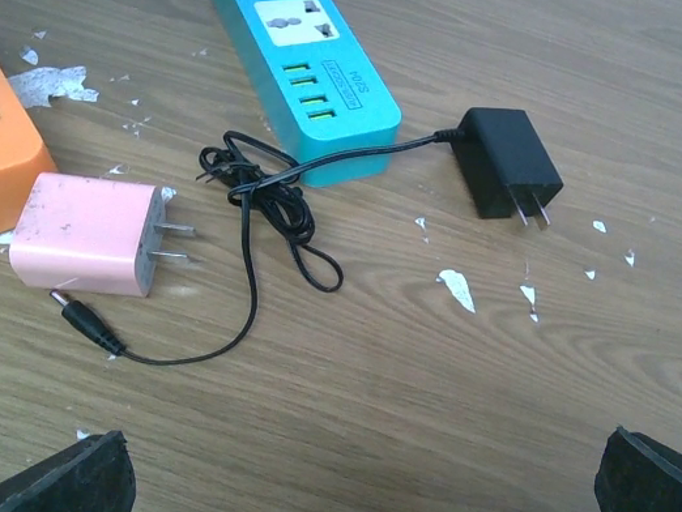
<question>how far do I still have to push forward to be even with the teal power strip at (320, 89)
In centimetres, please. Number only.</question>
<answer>17.5</answer>
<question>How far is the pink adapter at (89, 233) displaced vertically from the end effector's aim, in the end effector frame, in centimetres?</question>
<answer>up: 1.0</answer>
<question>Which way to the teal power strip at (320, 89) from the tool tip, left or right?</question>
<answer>left</answer>
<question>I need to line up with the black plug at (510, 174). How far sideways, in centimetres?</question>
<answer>right: 6.5</answer>
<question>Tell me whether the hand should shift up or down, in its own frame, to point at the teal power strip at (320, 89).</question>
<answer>up</answer>
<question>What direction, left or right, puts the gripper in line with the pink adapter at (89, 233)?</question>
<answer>left</answer>
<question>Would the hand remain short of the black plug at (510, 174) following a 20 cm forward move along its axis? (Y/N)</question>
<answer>N</answer>
